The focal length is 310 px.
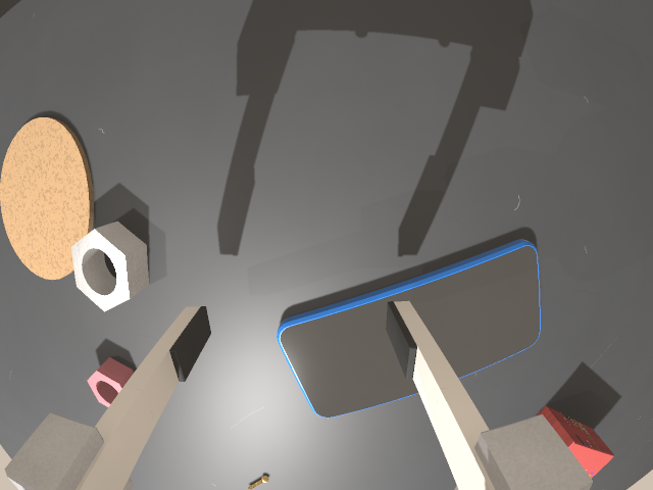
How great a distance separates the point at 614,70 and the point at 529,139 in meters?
0.102

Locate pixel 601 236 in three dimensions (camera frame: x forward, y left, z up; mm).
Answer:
(142, -175, 6)

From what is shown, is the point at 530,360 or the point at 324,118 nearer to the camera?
the point at 324,118

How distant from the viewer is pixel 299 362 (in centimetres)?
15.0

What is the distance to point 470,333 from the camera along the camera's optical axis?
14.7cm

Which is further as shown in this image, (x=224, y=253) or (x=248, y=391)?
(x=248, y=391)

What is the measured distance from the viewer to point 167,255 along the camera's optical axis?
14.4 centimetres

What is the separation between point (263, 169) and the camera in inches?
5.29

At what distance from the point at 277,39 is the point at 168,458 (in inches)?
11.67

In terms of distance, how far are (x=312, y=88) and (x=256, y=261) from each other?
0.277 ft

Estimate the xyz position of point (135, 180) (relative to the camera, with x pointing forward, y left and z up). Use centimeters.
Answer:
(13.4, 9.7, 3.3)

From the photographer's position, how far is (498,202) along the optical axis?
13.8 centimetres

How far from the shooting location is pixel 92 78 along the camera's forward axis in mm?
119

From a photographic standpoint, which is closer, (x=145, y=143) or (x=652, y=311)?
(x=145, y=143)

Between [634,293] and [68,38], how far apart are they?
1.409 ft

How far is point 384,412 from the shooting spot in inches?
6.68

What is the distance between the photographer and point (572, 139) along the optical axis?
0.128 m
